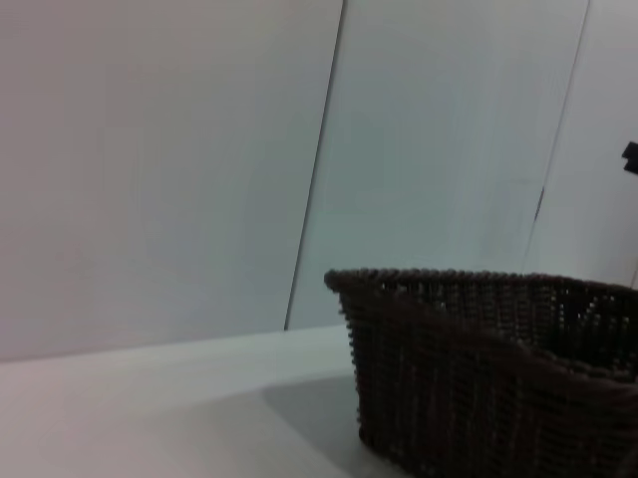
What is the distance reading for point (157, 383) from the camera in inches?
17.09

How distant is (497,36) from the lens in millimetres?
628

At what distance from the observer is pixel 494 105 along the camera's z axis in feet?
2.163

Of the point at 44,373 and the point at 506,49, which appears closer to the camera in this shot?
the point at 44,373

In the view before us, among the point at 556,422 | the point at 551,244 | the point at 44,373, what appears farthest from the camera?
the point at 551,244

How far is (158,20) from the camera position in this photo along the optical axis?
41.5 cm

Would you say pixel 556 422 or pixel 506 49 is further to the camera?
pixel 506 49

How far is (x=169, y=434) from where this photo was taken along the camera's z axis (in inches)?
14.64

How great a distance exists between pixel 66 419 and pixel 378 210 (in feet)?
1.125

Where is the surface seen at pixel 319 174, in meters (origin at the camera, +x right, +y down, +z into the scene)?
(0.006, -0.060, 0.541)

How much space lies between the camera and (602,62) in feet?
2.527

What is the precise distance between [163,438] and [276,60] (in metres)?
0.292

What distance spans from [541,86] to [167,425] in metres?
0.561

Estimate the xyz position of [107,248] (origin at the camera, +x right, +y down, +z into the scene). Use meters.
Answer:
(-0.148, 0.005, 0.441)

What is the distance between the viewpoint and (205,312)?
514 millimetres

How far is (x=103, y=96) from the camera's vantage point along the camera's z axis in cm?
40.8

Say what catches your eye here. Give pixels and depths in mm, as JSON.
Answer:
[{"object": "black basket", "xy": [489, 368], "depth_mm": 301}, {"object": "table", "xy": [150, 409], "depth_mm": 397}]

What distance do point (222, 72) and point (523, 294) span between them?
32.0 cm
